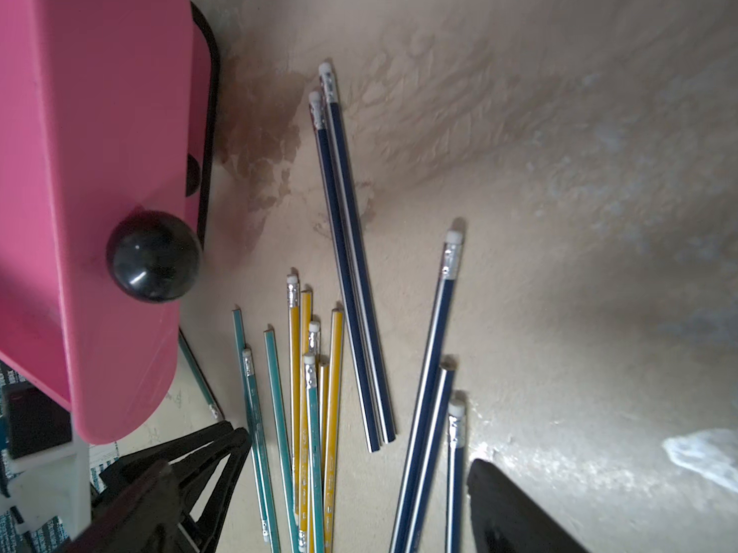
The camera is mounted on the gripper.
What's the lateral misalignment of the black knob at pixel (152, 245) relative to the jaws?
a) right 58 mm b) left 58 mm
b)
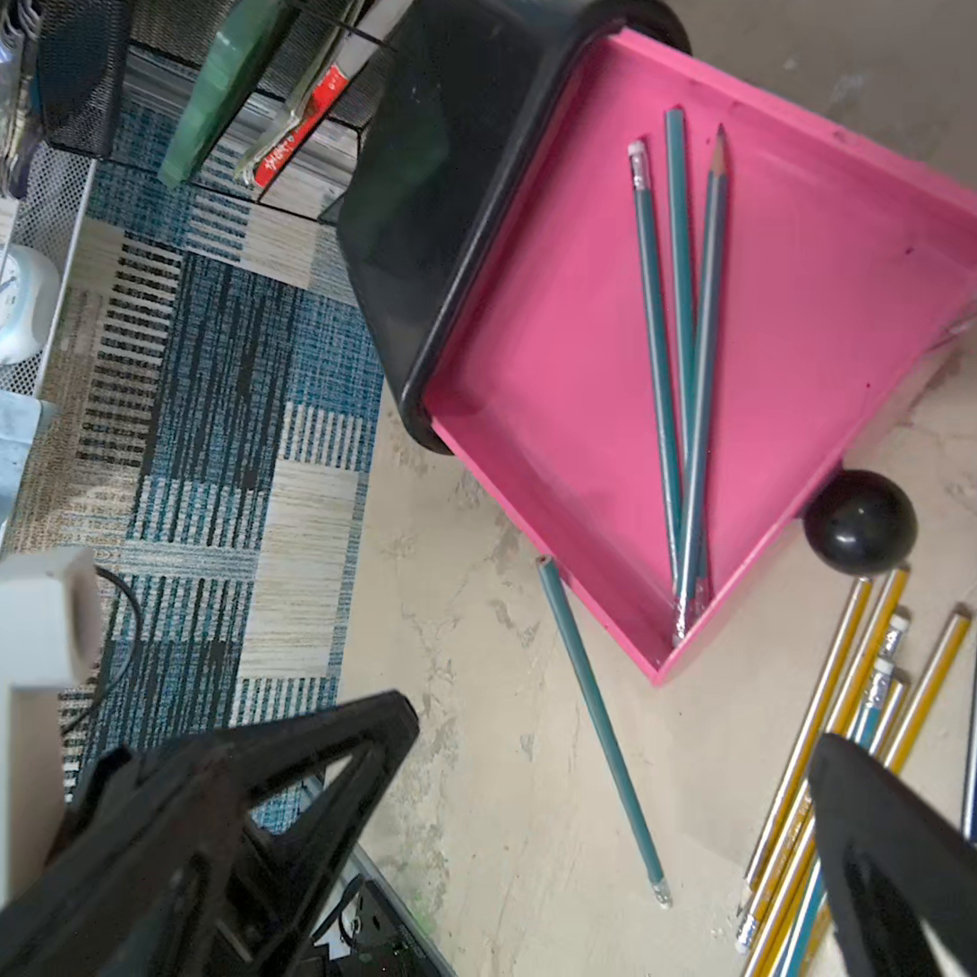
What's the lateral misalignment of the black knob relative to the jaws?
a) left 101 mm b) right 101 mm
b)
